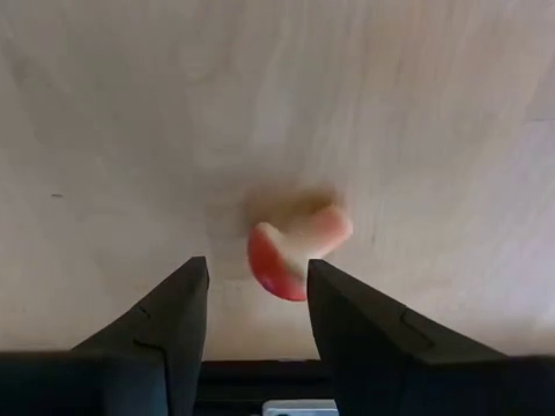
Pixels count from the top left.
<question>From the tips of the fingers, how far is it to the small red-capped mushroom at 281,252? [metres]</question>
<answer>About 0.016 m.</answer>
